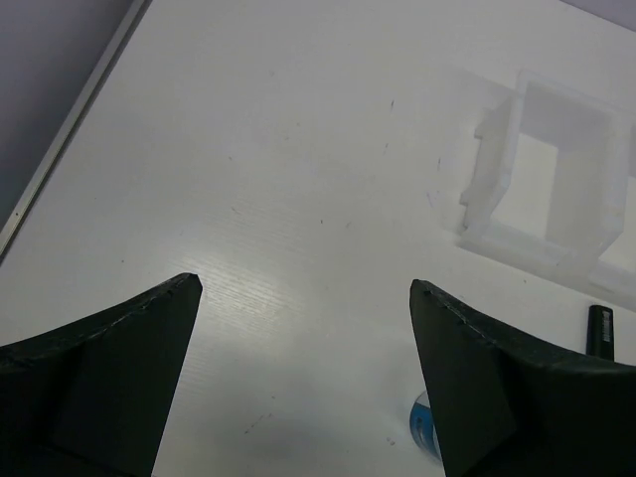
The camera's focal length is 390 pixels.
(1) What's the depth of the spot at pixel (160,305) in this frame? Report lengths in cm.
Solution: 11.7cm
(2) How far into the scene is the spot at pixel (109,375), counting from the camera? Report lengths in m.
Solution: 0.089m
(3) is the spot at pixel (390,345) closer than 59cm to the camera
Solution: Yep
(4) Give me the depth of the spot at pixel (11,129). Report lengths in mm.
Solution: 372mm
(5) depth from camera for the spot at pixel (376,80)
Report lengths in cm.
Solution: 45.4cm
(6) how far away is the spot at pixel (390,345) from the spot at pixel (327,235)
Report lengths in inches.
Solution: 5.0in
